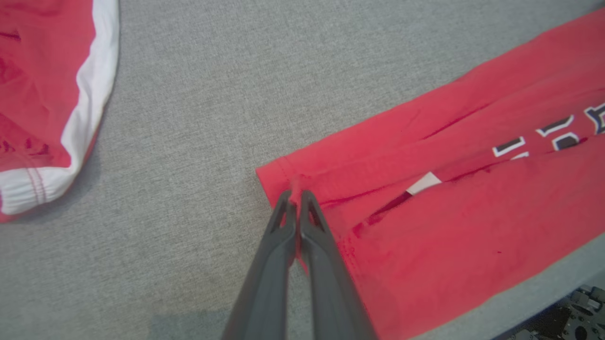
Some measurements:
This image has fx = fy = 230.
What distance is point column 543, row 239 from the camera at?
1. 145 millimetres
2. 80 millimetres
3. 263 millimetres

1

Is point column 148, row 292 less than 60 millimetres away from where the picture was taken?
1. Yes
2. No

2

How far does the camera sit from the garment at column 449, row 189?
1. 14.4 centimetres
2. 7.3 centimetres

1

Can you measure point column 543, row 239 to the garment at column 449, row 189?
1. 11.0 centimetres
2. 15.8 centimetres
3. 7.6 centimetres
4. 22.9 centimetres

3

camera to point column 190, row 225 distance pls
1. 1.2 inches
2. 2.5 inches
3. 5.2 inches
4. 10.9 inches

3

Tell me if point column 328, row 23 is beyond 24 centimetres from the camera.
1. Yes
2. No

2

